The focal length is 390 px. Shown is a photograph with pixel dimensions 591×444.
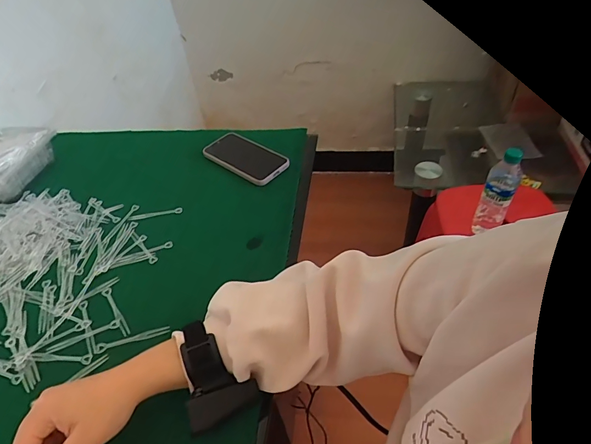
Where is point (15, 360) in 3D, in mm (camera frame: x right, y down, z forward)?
(-330, 163, 465)

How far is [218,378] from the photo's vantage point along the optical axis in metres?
0.39

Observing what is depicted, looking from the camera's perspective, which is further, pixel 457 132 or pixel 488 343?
pixel 457 132

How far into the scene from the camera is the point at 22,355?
46.9 centimetres

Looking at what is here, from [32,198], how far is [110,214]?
149 millimetres

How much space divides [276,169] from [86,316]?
354 millimetres

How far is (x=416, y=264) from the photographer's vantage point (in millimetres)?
365

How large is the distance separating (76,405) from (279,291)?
212mm

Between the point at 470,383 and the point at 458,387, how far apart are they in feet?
0.04

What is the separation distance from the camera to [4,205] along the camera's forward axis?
2.179ft

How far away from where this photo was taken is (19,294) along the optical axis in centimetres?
53.5

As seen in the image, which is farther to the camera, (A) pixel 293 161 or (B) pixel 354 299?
(A) pixel 293 161

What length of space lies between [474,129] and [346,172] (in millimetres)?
651

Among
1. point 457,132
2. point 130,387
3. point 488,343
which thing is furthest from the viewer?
point 457,132

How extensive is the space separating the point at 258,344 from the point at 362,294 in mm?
111

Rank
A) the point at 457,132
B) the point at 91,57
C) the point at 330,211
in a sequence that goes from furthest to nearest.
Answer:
the point at 330,211
the point at 457,132
the point at 91,57

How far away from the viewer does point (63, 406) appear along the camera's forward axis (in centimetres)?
34.1

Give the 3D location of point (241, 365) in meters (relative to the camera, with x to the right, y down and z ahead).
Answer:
(-0.052, 0.138, 0.380)

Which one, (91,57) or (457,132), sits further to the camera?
(457,132)

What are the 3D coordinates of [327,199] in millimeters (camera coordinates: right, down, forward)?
(130, -90, 1601)

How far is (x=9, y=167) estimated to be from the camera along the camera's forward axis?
0.66 m

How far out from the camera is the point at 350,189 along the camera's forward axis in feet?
5.39

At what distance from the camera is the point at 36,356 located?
467 millimetres
